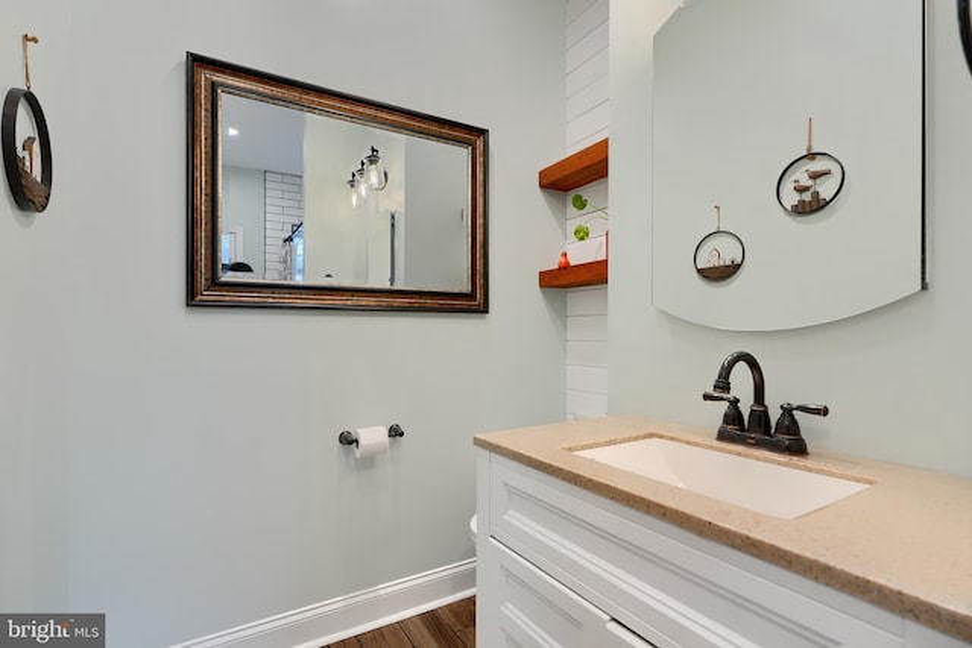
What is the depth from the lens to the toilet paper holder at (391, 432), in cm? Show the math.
Edge pixels: (338, 440), (403, 430)
Physical span parallel to the image plane ≈ 25.4 cm
Apparent span = √((403 - 338)² + (440 - 430)²) = 66 px
Focal length ≈ 450 px
Distance from the camera = focal length × physical span / apparent span = 450 × 25.4 / 66 = 173.2 cm
